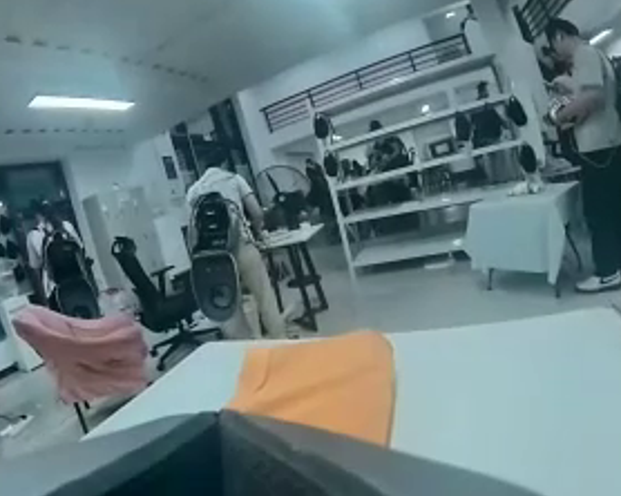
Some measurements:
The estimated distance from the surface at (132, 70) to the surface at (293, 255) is 2.63 meters.
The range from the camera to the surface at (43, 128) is 3.34 meters.
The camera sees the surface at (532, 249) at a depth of 2.16 meters.
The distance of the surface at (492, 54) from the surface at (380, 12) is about 1.40 meters.
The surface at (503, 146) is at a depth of 2.98 meters.
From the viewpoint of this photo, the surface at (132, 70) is 3.00 meters away.
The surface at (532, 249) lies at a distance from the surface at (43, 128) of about 5.24 meters.
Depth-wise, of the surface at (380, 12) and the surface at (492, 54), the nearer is the surface at (492, 54).
